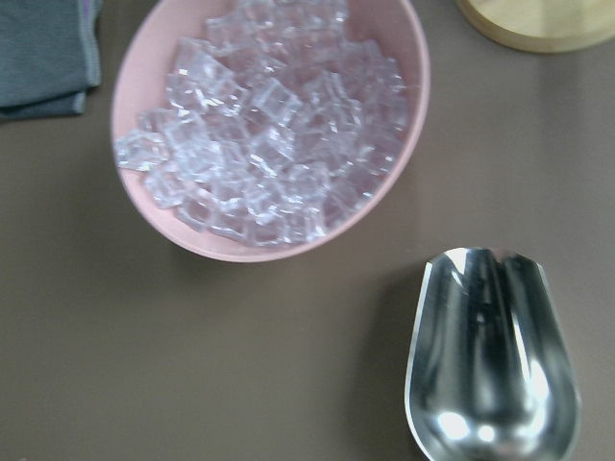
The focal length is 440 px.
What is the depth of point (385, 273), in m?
0.308
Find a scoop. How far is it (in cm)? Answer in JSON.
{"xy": [483, 400], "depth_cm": 26.2}
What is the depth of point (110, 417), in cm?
35.1
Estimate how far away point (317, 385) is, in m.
0.315
